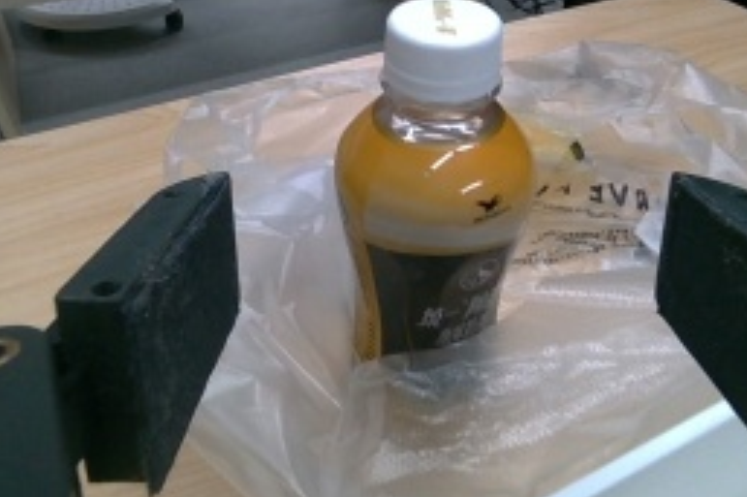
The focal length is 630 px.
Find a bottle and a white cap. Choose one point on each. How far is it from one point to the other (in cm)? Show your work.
Bottle: pixel (434, 167), depth ≈ 16.4 cm
White cap: pixel (443, 27), depth ≈ 15.5 cm
Difference in the image plane ≈ 3.4 cm
Depth difference = 16.4 - 15.5 = 0.9 cm
Total distance = √(difference in the image plane² + depth difference²) = √(3.4² + 0.9²) = 3.5 cm
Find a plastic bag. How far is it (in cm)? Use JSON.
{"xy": [437, 434], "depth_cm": 15.4}
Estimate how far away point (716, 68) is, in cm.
48.6
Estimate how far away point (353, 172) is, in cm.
17.4
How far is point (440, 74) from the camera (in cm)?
15.3
